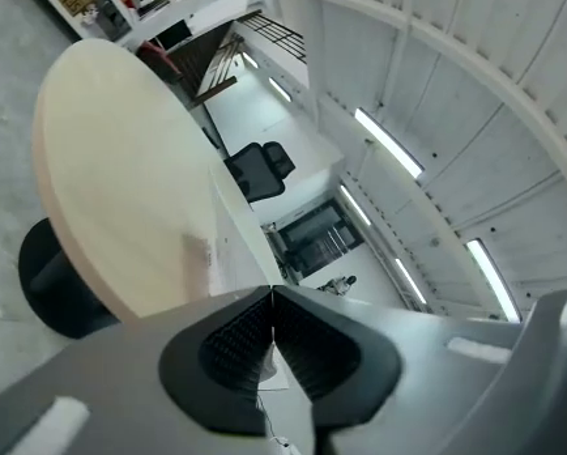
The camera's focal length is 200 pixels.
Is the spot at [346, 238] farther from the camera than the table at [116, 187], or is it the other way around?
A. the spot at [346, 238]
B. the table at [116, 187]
A
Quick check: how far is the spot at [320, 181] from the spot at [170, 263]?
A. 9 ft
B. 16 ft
B
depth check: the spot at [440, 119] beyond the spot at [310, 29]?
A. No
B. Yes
A
